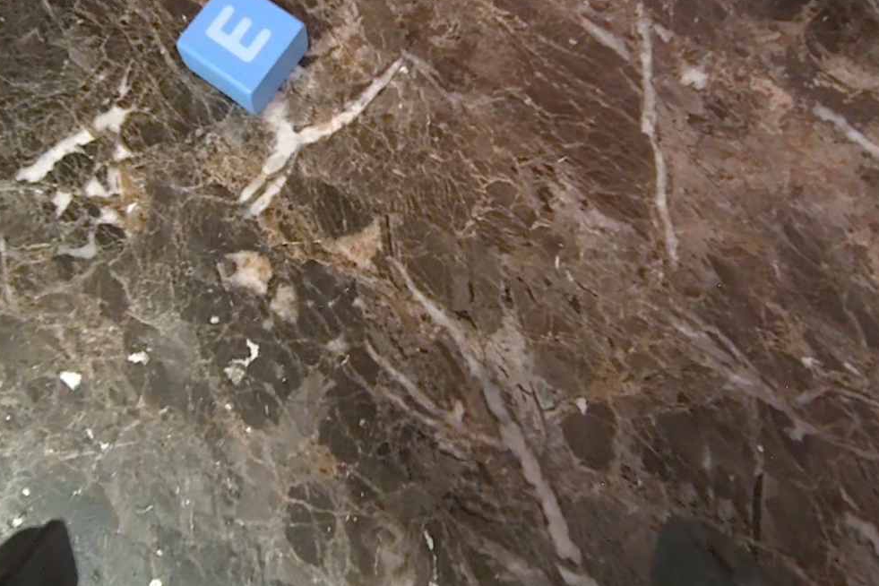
**Question:** Can you estimate how wide the blue block at (245,38) actually is? Roughly is fine.
**Answer:** 0.03 meters.

**Question:** Depth reading at the blue block at (245,38)? Roughly is fine.
**Answer:** 0.19 meters.

